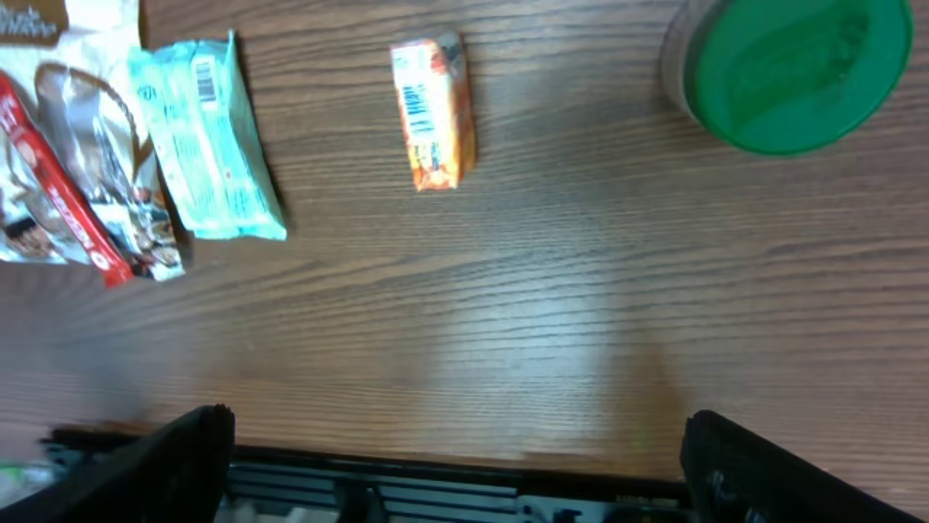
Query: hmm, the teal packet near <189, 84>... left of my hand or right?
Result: Going by the photo, left.
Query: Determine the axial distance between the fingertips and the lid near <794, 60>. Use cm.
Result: The lid near <794, 60> is 10.0 centimeters ahead.
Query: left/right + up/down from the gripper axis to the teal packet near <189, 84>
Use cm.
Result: Move 17.1 centimeters left and 4.9 centimeters up.
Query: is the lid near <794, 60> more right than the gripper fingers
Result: Yes.
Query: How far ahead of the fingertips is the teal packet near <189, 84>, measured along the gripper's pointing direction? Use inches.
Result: Approx. 9.3 inches.
